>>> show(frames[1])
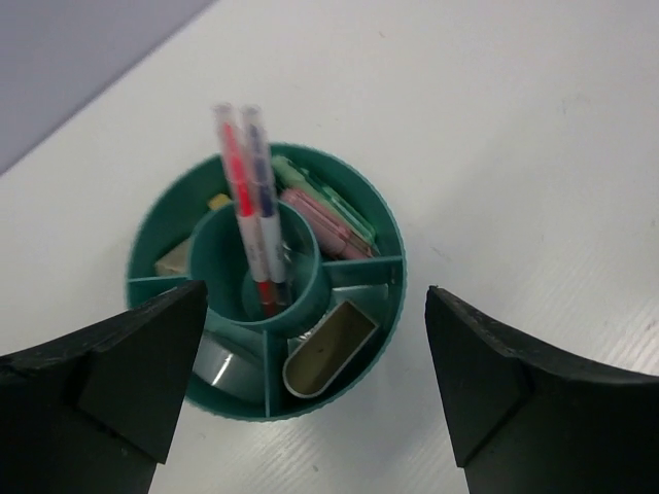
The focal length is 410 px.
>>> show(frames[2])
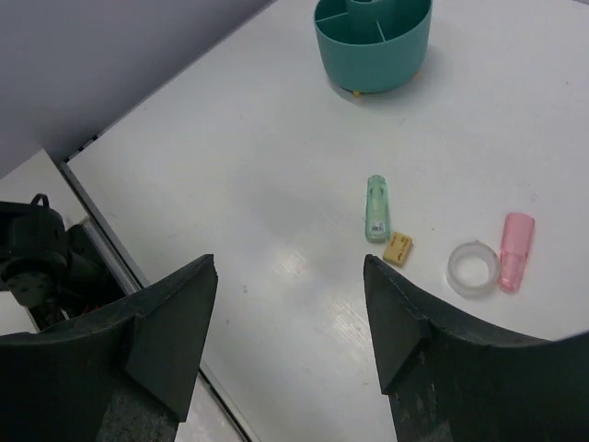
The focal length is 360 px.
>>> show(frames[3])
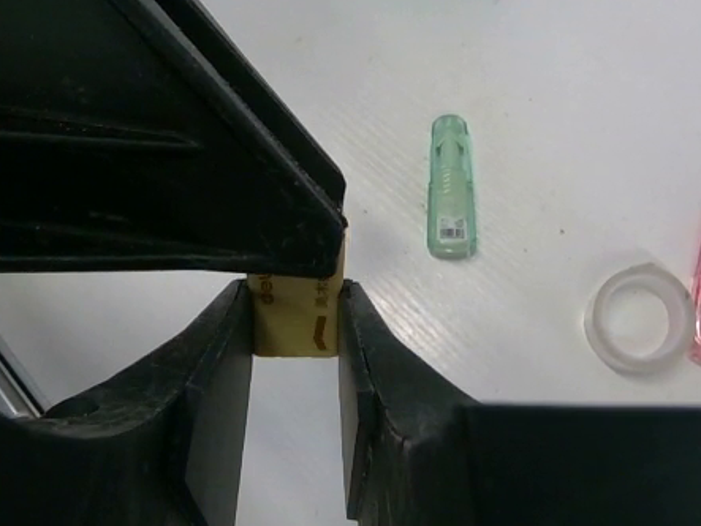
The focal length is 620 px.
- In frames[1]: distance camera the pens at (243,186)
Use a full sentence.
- Along the camera's viewing axis, the pens at (243,186) are 182 mm out.
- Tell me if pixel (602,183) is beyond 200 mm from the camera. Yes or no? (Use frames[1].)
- Yes.
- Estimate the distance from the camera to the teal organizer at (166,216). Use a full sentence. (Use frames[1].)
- The z-distance from the camera to the teal organizer at (166,216) is 234 mm.
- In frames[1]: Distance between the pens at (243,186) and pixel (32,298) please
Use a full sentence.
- A straight line from the pens at (243,186) to pixel (32,298) would be 241 mm long.
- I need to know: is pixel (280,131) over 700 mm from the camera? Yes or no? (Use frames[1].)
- No.
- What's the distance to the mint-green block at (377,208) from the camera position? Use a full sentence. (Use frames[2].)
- The mint-green block at (377,208) has a depth from the camera of 414 mm.
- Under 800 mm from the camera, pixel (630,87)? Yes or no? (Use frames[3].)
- Yes.
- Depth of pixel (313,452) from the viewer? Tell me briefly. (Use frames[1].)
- Along the camera's viewing axis, pixel (313,452) is 271 mm out.
